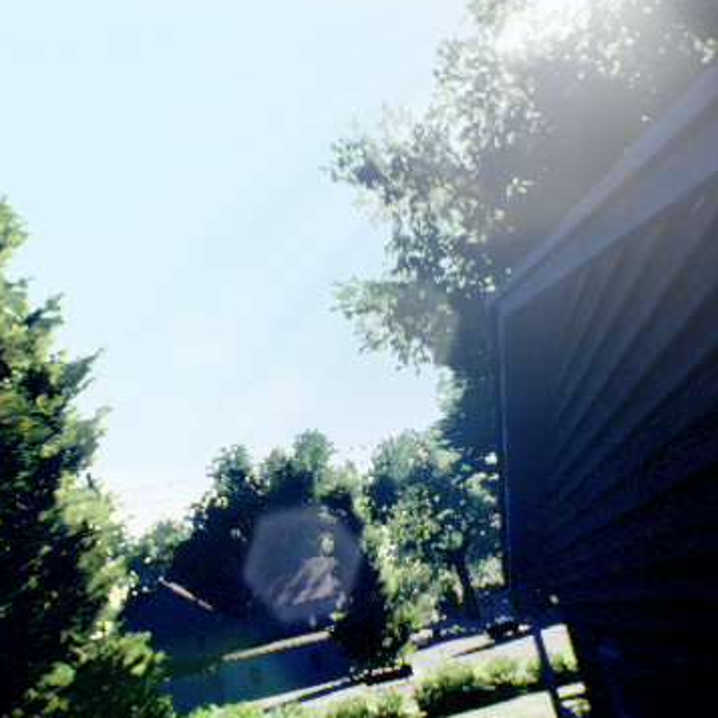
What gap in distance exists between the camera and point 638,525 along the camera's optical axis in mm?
4774

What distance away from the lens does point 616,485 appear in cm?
511

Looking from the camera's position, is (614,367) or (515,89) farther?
(515,89)

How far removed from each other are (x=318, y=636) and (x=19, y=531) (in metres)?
47.4

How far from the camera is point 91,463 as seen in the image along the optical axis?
14.8 metres

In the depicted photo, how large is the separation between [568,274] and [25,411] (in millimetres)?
10569

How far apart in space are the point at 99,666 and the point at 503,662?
16.9 meters

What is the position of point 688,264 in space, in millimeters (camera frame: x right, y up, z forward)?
(1617, 448, 3194)

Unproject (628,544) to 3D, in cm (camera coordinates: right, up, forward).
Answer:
(222, -153, 512)

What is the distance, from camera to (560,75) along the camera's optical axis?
2110 centimetres

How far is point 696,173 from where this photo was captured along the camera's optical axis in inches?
76.5

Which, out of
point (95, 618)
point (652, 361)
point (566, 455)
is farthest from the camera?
point (95, 618)

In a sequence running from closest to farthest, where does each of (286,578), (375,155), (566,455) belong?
1. (566,455)
2. (375,155)
3. (286,578)

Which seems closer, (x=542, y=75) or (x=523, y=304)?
(x=523, y=304)

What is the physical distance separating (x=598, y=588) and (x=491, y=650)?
42.0 metres

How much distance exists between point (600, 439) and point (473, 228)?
19986 mm

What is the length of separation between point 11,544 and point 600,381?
8.70 meters

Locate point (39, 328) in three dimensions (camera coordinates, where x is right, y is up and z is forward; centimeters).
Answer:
(-576, 49, 1183)

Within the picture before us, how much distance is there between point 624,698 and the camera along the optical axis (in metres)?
6.82

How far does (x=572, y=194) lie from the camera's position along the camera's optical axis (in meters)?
19.8

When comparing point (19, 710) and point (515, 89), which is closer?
point (19, 710)

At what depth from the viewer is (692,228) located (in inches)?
122

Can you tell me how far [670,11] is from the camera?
21.0m
